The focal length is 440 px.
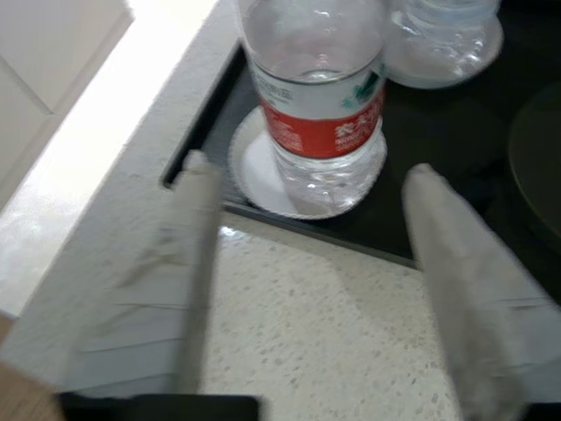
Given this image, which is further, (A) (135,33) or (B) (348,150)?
(A) (135,33)

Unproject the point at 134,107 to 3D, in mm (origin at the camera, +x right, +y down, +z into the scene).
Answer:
(-459, -323, 1360)

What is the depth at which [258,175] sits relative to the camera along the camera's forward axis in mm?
255

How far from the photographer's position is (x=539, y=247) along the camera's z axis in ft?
0.794

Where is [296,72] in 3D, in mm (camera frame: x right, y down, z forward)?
(6, -53, 167)

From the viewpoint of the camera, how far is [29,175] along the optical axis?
1.266m

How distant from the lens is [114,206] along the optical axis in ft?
0.911

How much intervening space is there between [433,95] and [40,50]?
1.323 m

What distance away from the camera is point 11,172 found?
1.257 metres

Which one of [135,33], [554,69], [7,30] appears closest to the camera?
[554,69]

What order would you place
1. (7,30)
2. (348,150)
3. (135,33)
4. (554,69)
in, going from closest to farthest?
(348,150) < (554,69) < (7,30) < (135,33)

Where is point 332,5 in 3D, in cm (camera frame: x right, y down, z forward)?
(1.8, -7.4, 15.6)

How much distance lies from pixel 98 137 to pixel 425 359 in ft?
4.236

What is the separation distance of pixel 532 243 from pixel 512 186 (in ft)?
0.113

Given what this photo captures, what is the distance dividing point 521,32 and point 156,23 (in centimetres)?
146.4

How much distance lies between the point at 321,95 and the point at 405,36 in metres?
0.143

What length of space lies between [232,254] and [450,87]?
0.596 feet

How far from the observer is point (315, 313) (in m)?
0.235

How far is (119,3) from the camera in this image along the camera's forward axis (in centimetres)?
150.1

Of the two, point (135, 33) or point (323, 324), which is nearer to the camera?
point (323, 324)

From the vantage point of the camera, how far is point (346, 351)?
0.740 feet

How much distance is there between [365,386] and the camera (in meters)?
0.218

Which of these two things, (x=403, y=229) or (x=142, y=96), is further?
(x=142, y=96)
